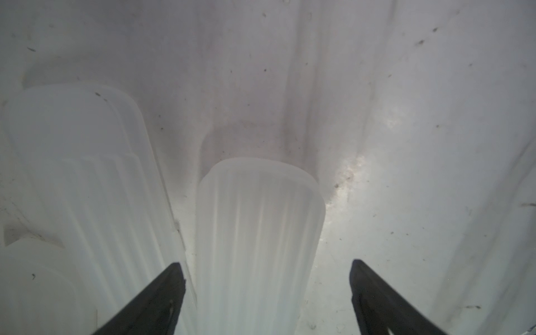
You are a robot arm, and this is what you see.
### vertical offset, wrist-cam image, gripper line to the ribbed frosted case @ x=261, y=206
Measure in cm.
0.5 cm up

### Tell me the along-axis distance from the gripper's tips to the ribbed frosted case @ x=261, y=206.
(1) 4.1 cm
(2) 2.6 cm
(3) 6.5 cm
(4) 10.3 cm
(1)

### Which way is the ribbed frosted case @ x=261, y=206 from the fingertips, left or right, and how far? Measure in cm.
0.3 cm to the left

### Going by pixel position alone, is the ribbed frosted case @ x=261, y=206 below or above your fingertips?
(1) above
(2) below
(1)

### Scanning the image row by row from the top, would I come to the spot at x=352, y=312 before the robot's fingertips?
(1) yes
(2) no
(2)

